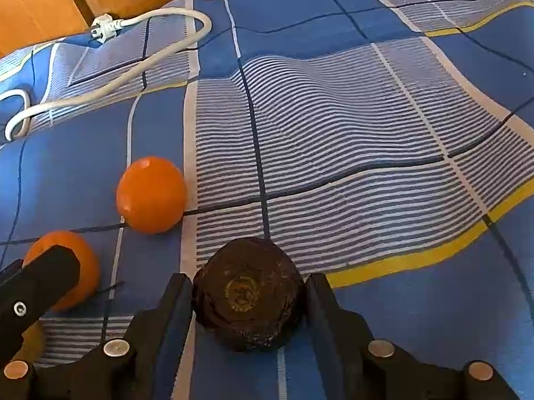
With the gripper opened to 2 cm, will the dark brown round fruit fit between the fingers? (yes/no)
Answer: No
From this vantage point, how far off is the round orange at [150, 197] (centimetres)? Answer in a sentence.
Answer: The distance between the lens and the round orange at [150, 197] is 15.3 cm.
